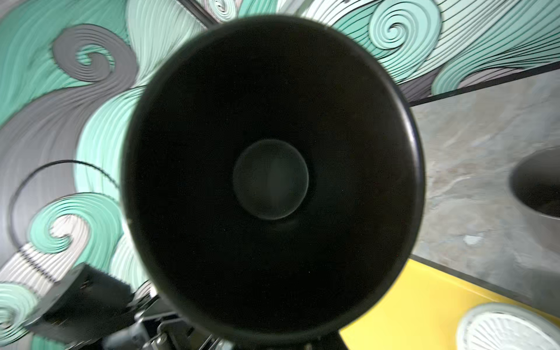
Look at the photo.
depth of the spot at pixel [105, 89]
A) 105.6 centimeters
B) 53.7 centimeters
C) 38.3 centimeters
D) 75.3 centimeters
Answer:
B
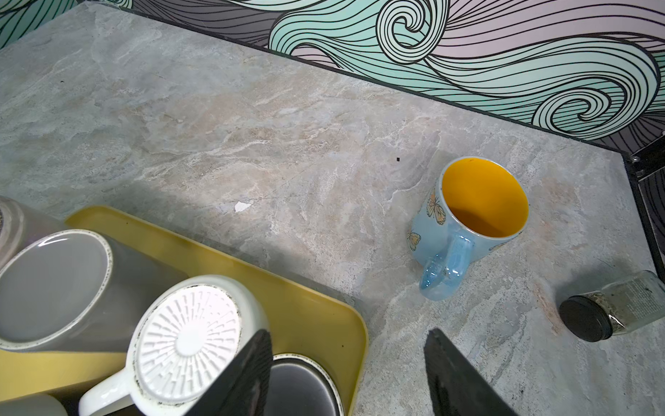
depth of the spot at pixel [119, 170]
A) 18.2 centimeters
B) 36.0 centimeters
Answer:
B
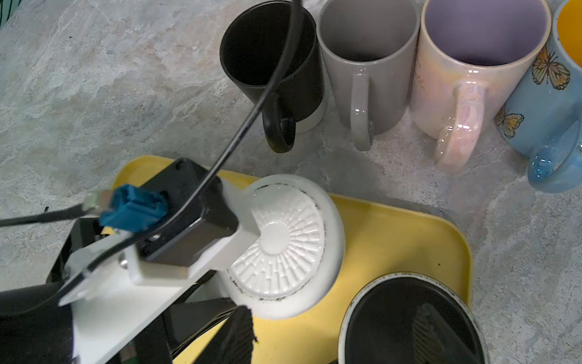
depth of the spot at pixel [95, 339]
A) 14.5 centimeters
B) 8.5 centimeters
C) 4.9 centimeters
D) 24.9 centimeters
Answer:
A
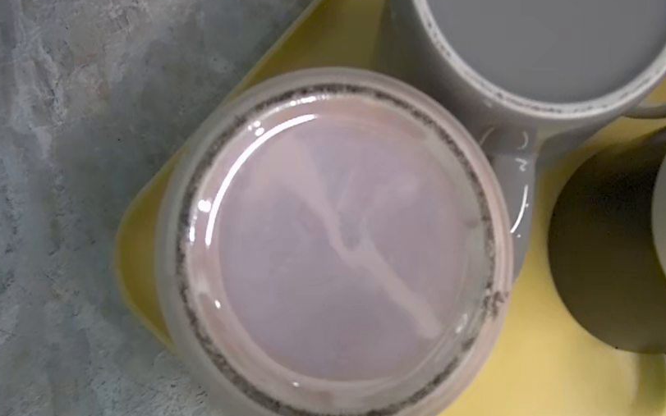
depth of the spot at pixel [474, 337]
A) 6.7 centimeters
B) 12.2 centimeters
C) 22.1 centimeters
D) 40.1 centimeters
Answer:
B
